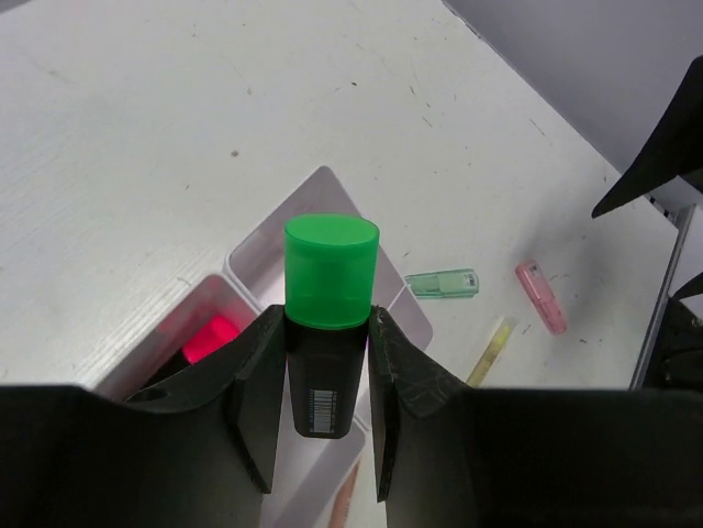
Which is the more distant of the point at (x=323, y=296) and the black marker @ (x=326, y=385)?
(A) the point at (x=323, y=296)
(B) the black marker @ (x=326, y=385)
B
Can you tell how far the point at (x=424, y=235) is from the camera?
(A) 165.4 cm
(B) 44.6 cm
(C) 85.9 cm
B
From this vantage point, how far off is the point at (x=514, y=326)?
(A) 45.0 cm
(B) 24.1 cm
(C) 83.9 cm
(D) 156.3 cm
A
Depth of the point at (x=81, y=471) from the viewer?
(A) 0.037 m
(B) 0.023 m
A
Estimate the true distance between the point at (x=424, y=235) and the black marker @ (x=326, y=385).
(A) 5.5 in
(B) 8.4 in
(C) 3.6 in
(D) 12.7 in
D
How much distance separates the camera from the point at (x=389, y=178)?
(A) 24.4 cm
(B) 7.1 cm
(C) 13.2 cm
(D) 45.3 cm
D
